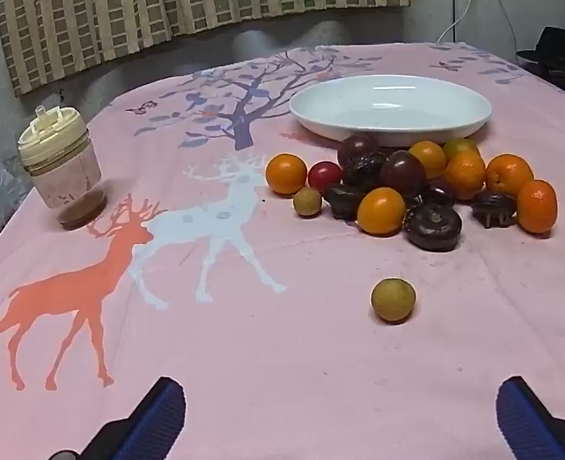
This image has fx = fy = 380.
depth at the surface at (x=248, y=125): 52.1 cm
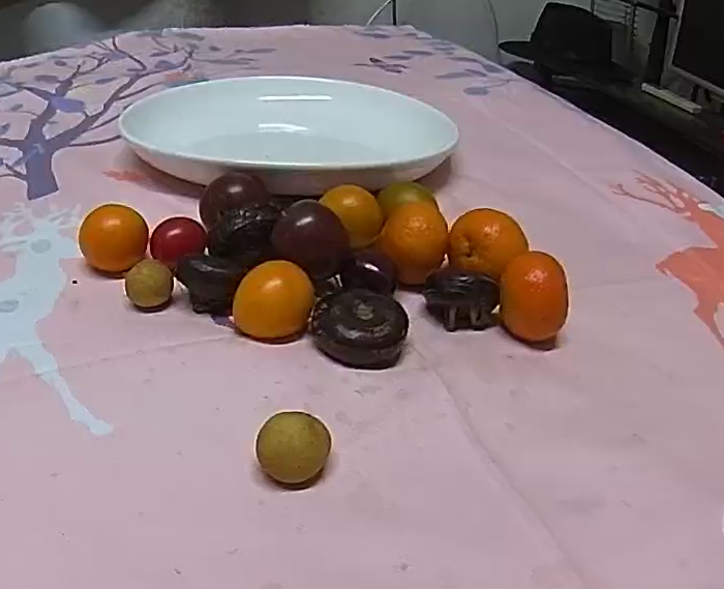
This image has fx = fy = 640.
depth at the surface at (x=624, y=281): 37.7 cm
